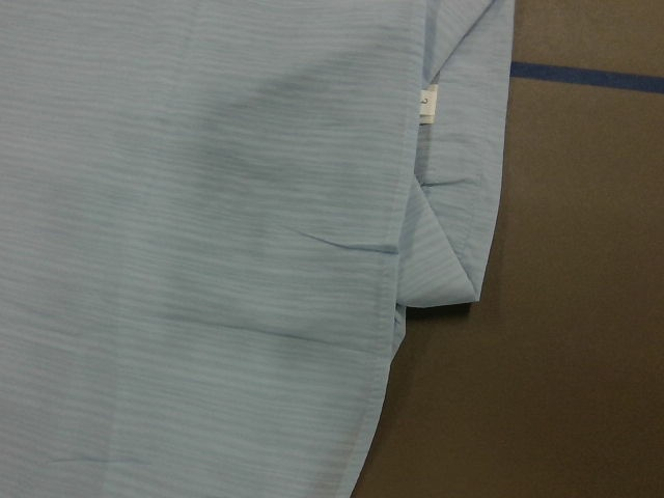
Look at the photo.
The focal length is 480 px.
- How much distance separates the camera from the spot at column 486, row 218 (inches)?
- Roughly 10 in.
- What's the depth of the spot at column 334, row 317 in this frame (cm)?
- Roughly 26 cm.
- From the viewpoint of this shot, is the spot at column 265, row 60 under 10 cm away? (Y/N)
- N.
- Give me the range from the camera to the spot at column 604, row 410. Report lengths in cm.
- Roughly 24 cm.
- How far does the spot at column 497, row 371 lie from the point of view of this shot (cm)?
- Roughly 25 cm.
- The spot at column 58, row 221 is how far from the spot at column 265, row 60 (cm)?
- Roughly 16 cm.
